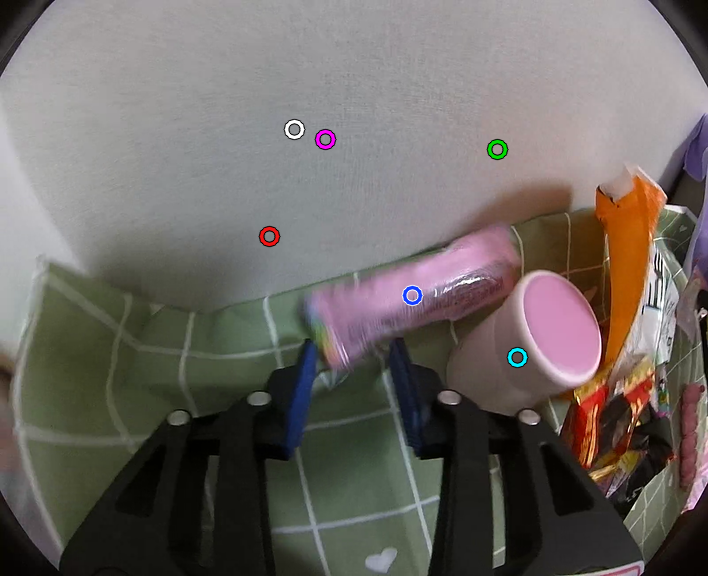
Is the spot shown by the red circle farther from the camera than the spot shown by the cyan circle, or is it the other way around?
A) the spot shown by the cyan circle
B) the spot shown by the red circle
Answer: B
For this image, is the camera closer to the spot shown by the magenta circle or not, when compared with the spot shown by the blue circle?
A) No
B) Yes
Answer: B
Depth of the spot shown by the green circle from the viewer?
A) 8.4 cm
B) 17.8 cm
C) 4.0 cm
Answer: A
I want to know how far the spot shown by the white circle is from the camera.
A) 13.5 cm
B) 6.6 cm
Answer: B
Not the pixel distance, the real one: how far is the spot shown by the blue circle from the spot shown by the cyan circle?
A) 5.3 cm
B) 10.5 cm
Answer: A
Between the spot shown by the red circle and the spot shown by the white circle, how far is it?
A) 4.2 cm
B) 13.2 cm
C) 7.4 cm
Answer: A
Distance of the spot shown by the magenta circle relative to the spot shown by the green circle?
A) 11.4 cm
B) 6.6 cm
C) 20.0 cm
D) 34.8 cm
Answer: B
